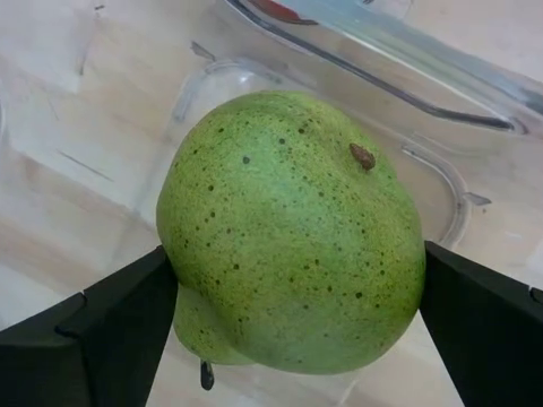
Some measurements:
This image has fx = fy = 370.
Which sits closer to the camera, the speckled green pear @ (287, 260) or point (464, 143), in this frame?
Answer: The speckled green pear @ (287, 260)
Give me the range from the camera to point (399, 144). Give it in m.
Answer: ~0.164m
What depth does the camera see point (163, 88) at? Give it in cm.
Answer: ~18.4cm
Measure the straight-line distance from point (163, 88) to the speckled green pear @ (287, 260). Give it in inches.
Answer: ~5.5in
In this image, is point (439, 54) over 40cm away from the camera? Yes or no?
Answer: No
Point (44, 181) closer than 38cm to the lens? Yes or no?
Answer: Yes
